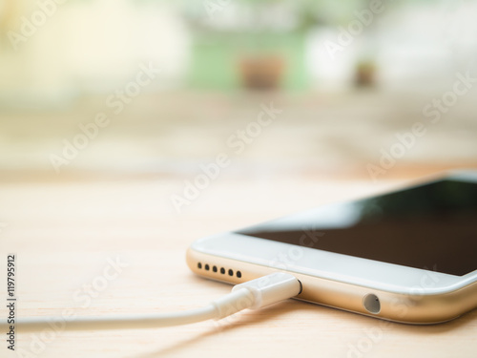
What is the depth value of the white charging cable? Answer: About 0.220m.
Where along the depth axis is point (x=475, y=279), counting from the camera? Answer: Depth: 0.233m.
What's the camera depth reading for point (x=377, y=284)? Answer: That's 0.232m.
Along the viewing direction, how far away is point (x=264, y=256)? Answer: It's about 0.250m away.
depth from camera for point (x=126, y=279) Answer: Point (x=126, y=279) sits about 0.258m away.
